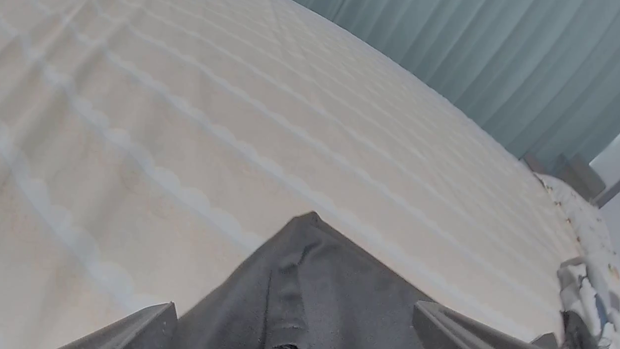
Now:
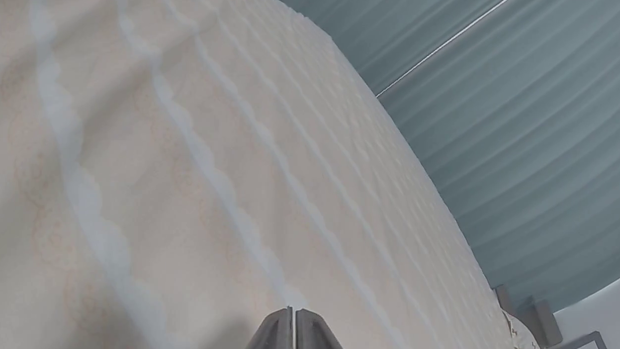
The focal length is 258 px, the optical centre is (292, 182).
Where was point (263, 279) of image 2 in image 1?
[191, 119]
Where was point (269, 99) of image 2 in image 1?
[192, 41]
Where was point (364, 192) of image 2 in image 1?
[295, 76]
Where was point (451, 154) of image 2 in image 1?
[425, 43]
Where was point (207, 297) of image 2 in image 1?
[152, 128]
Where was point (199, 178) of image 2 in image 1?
[143, 85]
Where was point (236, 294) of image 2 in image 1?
[171, 126]
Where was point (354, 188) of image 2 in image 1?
[282, 75]
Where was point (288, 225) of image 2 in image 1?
[211, 96]
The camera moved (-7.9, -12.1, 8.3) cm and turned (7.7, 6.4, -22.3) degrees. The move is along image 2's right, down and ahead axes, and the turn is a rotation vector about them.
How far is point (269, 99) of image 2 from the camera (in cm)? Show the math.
In image 1: (192, 41)
Lens distortion: too large to triangulate
Estimated depth ≈ 26.9 cm
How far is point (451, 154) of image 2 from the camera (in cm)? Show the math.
In image 1: (425, 43)
Lens distortion: too large to triangulate
Estimated depth ≈ 117.7 cm
